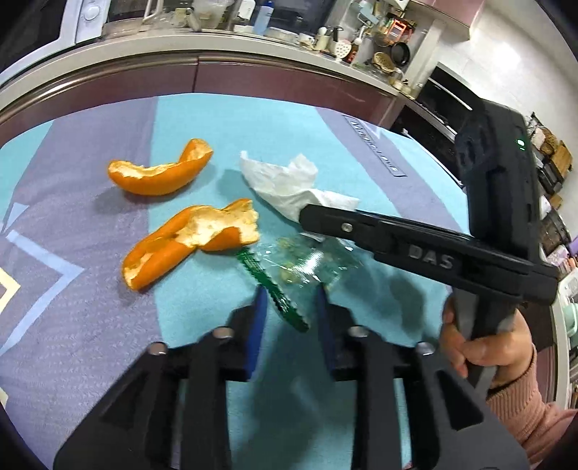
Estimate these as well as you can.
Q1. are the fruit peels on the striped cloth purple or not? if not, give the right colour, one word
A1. Orange

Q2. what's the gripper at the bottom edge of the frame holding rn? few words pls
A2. Nothing clearly held, jaws look open

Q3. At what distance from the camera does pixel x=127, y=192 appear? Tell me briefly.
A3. Roughly 0.129 meters.

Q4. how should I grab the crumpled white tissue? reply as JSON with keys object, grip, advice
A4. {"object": "crumpled white tissue", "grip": "light pinch", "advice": "pinch a raised fold and lift slowly so it doesn't tear"}

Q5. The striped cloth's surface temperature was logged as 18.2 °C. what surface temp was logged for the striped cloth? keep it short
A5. 18.2 °C

